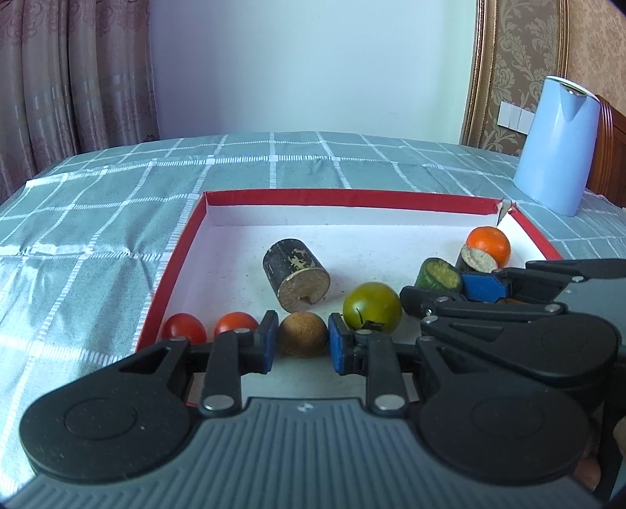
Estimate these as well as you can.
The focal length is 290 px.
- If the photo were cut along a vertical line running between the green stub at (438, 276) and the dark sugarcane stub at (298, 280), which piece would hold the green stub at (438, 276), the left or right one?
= right
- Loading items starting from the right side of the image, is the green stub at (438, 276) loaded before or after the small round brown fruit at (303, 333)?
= before
